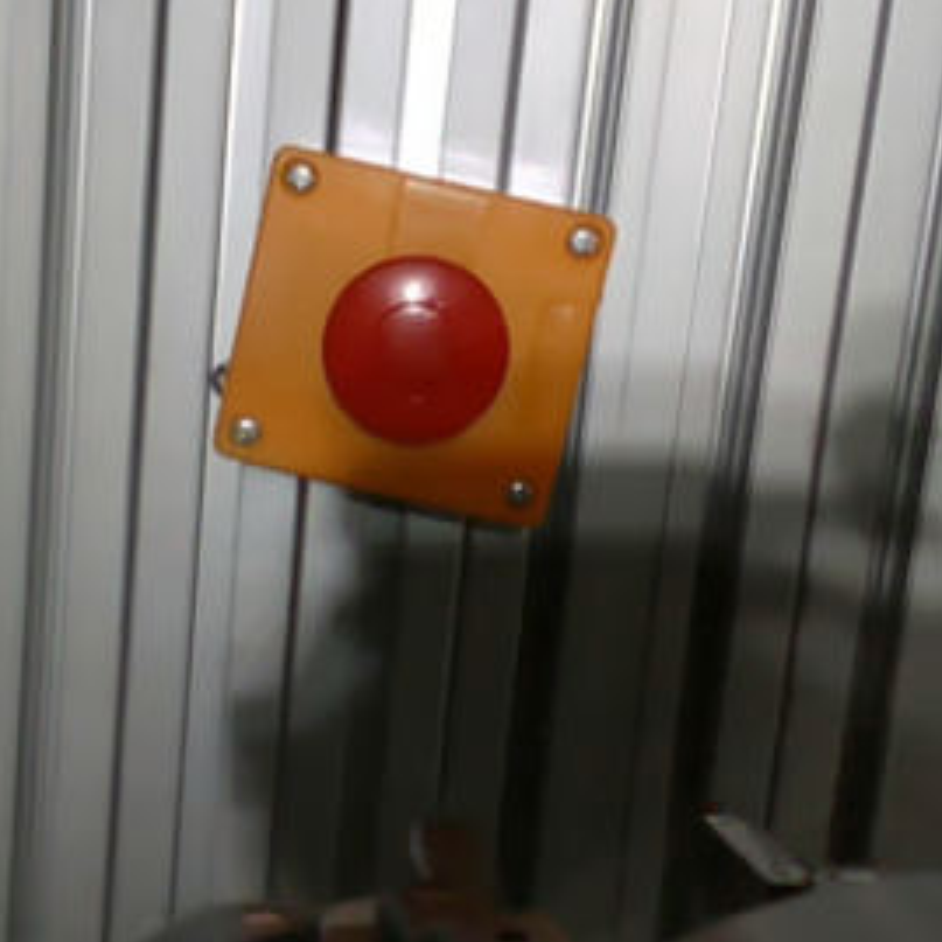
**Question:** What distance is the button from the camera at?
a. 33.4 cm b. 47.5 cm c. 67.5 cm
**Answer:** a

**Question:** Please work out how wide the button is.
a. 8.6 cm b. 3.9 cm
**Answer:** b

